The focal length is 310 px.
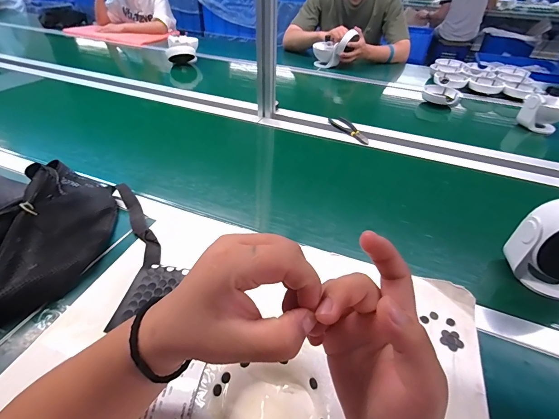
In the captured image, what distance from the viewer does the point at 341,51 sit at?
49.08 inches

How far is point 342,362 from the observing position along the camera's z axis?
0.21 meters

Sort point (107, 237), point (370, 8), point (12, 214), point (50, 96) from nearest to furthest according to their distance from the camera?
1. point (12, 214)
2. point (107, 237)
3. point (50, 96)
4. point (370, 8)

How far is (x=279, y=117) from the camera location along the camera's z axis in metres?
0.91

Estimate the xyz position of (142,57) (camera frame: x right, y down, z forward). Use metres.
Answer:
(-0.919, -1.019, 2.057)

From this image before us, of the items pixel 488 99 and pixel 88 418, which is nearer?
pixel 88 418

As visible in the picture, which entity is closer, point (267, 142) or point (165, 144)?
point (267, 142)

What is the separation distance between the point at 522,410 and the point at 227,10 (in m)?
2.88

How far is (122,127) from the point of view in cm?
123.0

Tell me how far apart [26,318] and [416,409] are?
445 millimetres

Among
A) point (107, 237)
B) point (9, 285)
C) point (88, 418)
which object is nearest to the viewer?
point (88, 418)

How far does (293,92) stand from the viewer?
58.26 inches

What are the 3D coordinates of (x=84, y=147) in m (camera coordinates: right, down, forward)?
(-0.760, -0.241, 1.197)

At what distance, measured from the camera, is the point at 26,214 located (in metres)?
0.42

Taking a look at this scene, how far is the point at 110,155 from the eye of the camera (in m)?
1.25

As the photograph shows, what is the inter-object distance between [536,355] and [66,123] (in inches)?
55.04

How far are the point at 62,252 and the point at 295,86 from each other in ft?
4.16

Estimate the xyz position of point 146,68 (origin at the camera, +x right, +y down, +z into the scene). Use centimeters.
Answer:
(-91.9, -97.9, 213.4)

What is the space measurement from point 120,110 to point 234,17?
1.77 metres

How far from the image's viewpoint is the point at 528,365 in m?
0.36

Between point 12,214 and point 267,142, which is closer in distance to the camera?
point 12,214

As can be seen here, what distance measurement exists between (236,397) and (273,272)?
23.1 cm

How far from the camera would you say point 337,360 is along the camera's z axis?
211 millimetres
